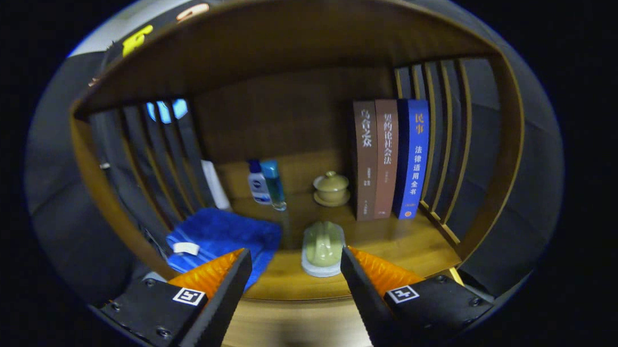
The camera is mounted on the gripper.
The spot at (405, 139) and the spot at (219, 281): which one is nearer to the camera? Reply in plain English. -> Of the spot at (405, 139) and the spot at (219, 281), the one in front from the camera's view is the spot at (219, 281).
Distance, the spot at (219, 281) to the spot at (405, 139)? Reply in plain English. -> The real-world distance between the spot at (219, 281) and the spot at (405, 139) is approximately 12.8 in.
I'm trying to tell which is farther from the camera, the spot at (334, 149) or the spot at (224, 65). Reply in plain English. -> Seen from the camera, of the spot at (334, 149) and the spot at (224, 65) the further one is the spot at (334, 149).
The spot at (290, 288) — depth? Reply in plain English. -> The spot at (290, 288) appears at a camera distance of 9.1 in.
